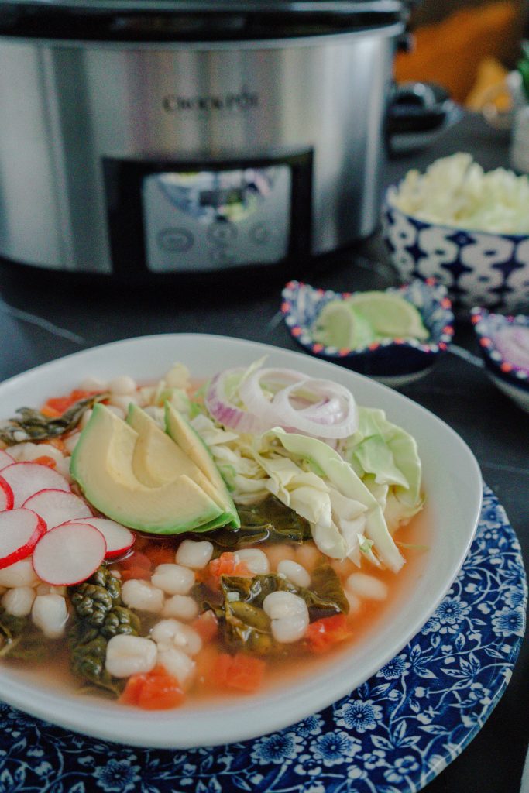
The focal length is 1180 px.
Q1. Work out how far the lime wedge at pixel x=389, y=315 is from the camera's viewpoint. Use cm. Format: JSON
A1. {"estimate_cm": 67.0}

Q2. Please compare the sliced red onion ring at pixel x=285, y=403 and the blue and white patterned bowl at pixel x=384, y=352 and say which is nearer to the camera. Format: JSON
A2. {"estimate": "sliced red onion ring"}

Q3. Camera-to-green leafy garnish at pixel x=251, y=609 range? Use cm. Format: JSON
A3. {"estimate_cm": 46.7}

